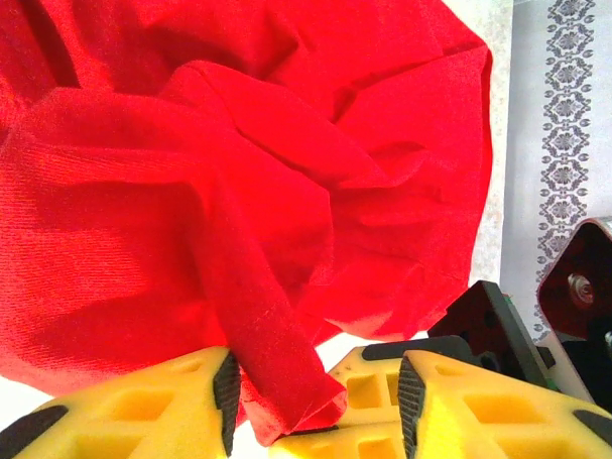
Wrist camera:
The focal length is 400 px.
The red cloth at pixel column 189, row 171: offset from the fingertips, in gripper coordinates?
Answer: 3.2 centimetres left; 4.1 centimetres up; 2.3 centimetres forward
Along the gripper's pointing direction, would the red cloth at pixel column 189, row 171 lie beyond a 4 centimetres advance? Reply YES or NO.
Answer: NO
